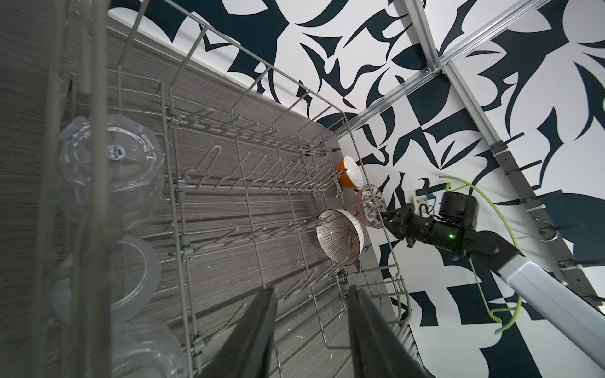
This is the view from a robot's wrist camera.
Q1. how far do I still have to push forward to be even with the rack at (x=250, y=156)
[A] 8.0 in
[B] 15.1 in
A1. [B]

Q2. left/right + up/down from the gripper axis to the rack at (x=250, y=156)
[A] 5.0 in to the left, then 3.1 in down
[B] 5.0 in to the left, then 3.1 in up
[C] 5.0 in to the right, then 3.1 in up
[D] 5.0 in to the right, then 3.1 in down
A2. [A]

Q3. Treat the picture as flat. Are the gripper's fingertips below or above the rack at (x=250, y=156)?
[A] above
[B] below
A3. [B]

